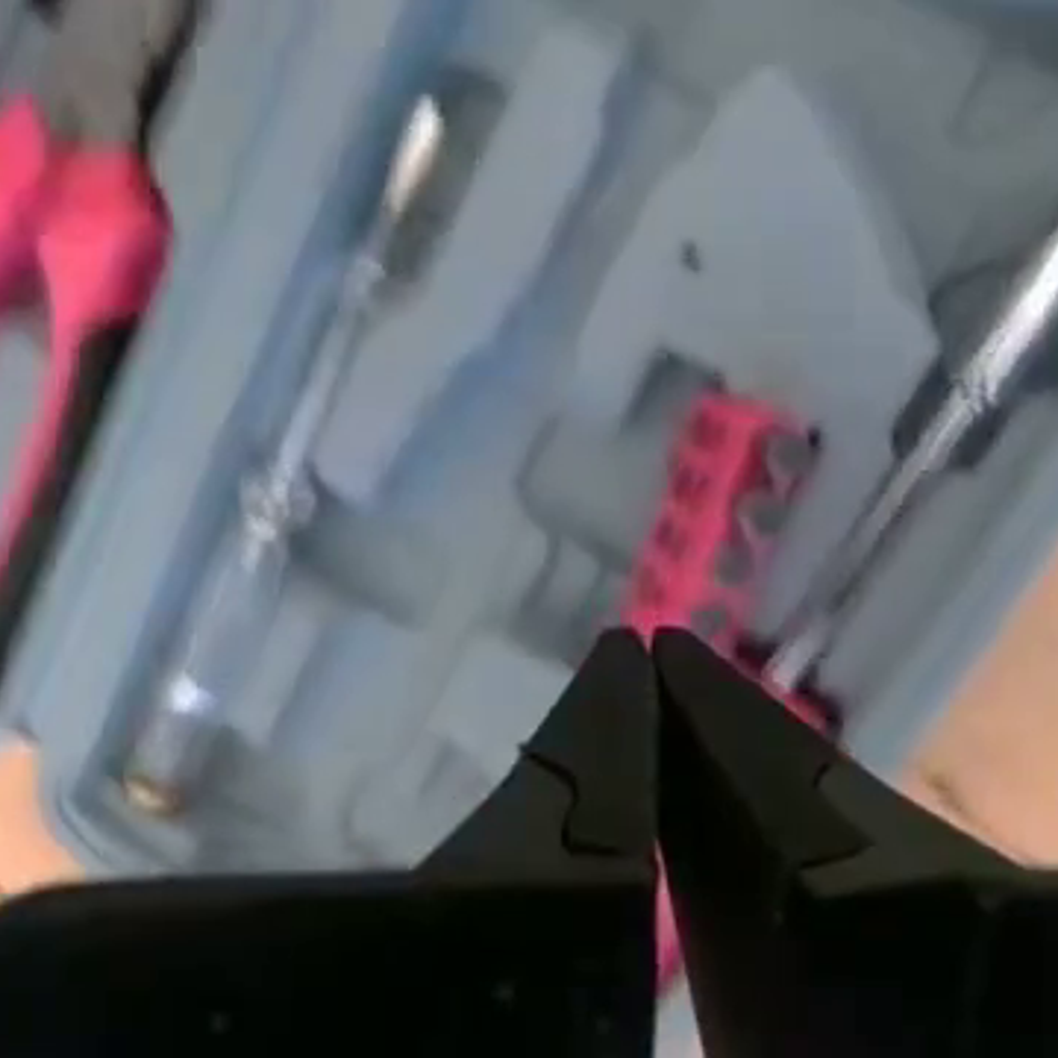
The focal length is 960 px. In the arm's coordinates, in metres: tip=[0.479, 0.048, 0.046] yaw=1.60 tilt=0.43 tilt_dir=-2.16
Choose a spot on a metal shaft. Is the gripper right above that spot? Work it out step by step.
Metal shaft: pixel (1053, 277)
Where the gripper would land: (742, 616)
Gap right in the image ≈ 0.044 m
Gap up in the image ≈ 0.053 m
Image right, in the arm's axes = (cos(yaw), sin(yaw)) = (cos(1.60), sin(1.60)) = (-0.029, 1.000)
Image up, in the arm's axes = (-sin(yaw), cos(yaw)) = (-1.000, -0.029)
Move = gap right * image right + gap up * image up = 0.044 * (-0.029, 1.000) + 0.053 * (-1.000, -0.029) = (-0.054, 0.042) m
Goal = tip + move = (0.479, 0.048) + (-0.054, 0.042) = (0.425, 0.090) m
Distance to move = sqrt((-0.054)^2 + 0.042^2) = 0.068 m
Lined up (within 0.02 m)? 0.068 >= 0.02, so no
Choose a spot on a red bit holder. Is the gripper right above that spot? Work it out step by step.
Red bit holder: pixel (745, 445)
Where the gripper would land: (742, 616)
Gap right in the image ≈ 0.001 m
Gap up in the image ≈ 0.028 m
Image right, in the arm's axes = (cos(yaw), sin(yaw)) = (cos(1.60), sin(1.60)) = (-0.029, 1.000)
Image up, in the arm's axes = (-sin(yaw), cos(yaw)) = (-1.000, -0.029)
Move = gap right * image right + gap up * image up = 0.001 * (-0.029, 1.000) + 0.028 * (-1.000, -0.029) = (-0.028, 0.000) m
Goal = tip + move = (0.479, 0.048) + (-0.028, 0.000) = (0.451, 0.048) m
Distance to move = sqrt((-0.028)^2 + 0.000^2) = 0.028 m
Lined up (within 0.02 m)? 0.028 >= 0.02, so no
